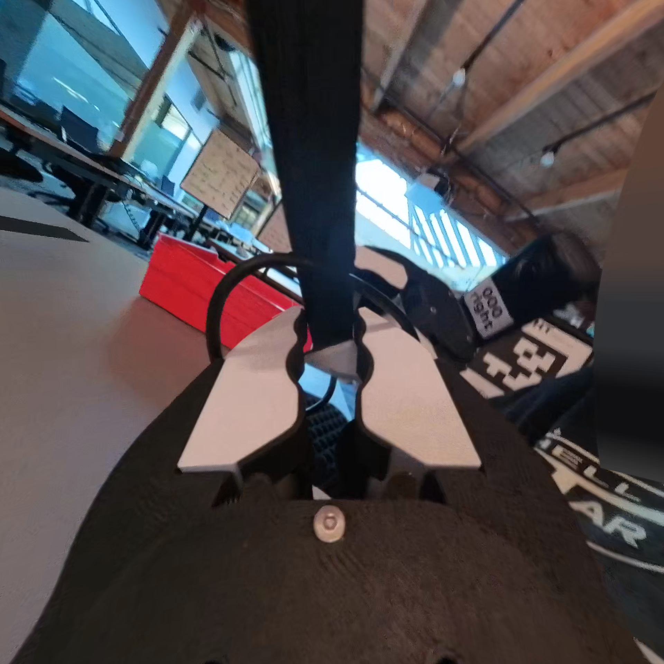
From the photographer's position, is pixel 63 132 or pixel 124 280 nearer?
pixel 124 280

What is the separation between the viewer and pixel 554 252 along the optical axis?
161mm

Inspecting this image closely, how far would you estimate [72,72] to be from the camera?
3.827 metres

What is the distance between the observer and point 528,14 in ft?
6.857

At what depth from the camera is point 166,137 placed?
16.390ft

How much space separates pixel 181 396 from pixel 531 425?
1.137 ft

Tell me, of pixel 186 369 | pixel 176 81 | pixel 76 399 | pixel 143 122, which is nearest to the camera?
pixel 76 399

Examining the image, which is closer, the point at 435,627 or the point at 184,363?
the point at 435,627

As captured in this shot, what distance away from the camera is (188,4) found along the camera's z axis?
335.0 cm

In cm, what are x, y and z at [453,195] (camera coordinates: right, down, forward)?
(156.5, -175.6, 357.7)

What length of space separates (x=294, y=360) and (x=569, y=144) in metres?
4.097

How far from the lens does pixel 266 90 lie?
0.060m

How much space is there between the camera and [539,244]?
6.62 inches

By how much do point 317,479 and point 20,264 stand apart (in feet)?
1.362

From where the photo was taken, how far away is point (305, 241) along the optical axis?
0.092 meters

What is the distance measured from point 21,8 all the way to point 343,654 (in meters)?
6.231

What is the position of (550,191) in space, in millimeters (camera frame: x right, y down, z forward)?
(2746, -1766, 3508)
